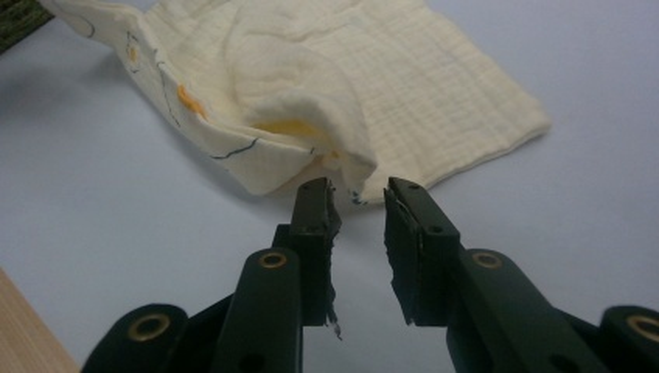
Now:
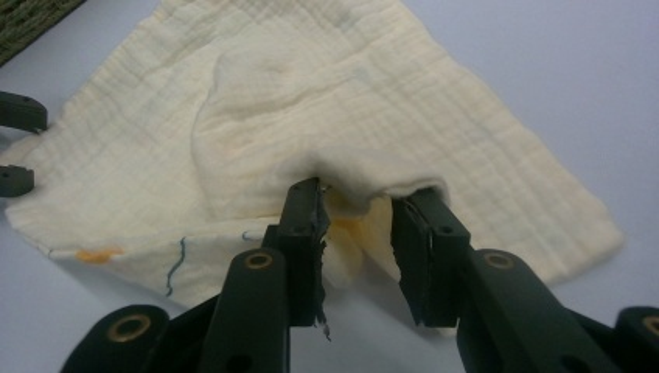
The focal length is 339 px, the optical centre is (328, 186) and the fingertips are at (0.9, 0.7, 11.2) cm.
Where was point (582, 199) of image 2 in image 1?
[521, 98]
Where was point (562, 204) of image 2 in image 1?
[507, 103]
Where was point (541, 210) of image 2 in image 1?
[492, 108]
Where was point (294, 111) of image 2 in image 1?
[301, 45]
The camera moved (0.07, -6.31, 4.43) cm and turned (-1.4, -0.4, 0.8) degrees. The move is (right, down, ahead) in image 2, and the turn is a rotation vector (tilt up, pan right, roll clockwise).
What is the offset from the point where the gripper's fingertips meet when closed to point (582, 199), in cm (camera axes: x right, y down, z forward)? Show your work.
In image 1: (521, 98)
Lens distortion: small
Without the rotation = (521, 98) rotated by (1.4, 0.4, -0.8) degrees = (524, 86)
Parallax in y = 86 - 199 = -113 px
Pixels from centre = 86 - 186 = -100 px
Depth = (focal length * move down - pixels from centre * move ahead) / parallax = (339 * (-6.31) - (-100) * 4.43) / (-113) = (-2139.09 - (-443)) / (-113) = -1696.09 / (-113) = 15.0 cm
Right of the camera = (x - centre x) * depth / focal length = (582 - 328) * 15.0 / 339 = 11.2 cm
Down from the camera = (y - centre y) * depth / focal length = (199 - 186) * 15.0 / 339 = 0.6 cm
Offset = (right, down, depth) - fingertips = (11.2, 0.6, 15.0) - (0.9, 0.7, 11.2) = (10.3, -0.1, 3.8) cm
Is that point where the fingertips would close? no
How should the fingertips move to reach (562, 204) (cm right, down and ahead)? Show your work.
In image 1: (507, 103)
Lens distortion: small
Without the rotation = (507, 103) rotated by (1.4, 0.4, -0.8) degrees = (510, 91)
Parallax in y = 91 - 204 = -113 px
Pixels from centre = 91 - 186 = -95 px
Depth = (focal length * move down - pixels from centre * move ahead) / parallax = (339 * (-6.31) - (-95) * 4.43) / (-113) = (-2139.09 - (-420.85)) / (-113) = -1718.24 / (-113) = 15.2 cm
Right of the camera = (x - centre x) * depth / focal length = (562 - 328) * 15.2 / 339 = 10.5 cm
Down from the camera = (y - centre y) * depth / focal length = (204 - 186) * 15.2 / 339 = 0.8 cm
Offset = (right, down, depth) - fingertips = (10.5, 0.8, 15.2) - (0.9, 0.7, 11.2) = (9.6, 0.1, 4.0) cm
Is that point where the fingertips would close? no
